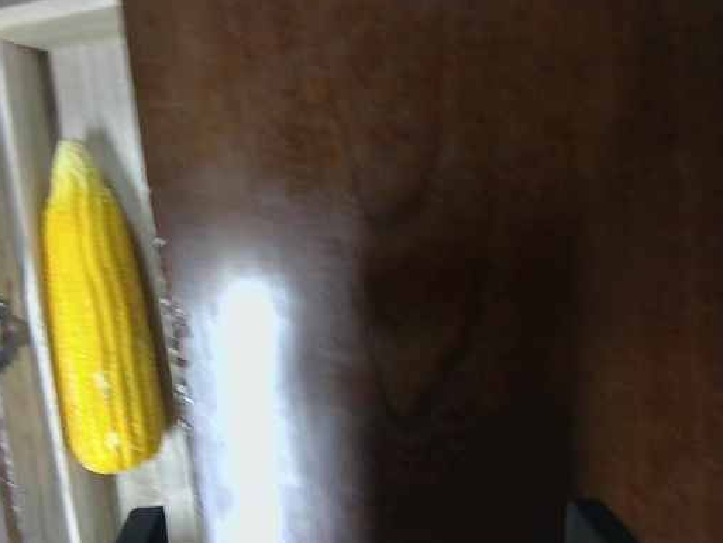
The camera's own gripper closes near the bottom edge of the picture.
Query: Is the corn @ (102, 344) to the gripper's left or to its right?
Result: Left, no doubt.
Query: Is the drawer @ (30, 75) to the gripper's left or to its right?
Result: Left, no doubt.
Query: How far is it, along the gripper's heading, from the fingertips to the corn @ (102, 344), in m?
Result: 0.182 m along the approach axis.
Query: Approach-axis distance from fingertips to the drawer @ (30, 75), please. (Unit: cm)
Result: About 21.9 cm along the axis.
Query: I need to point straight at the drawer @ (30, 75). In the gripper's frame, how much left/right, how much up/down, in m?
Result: The gripper should go 0.170 m left and 0.149 m up.
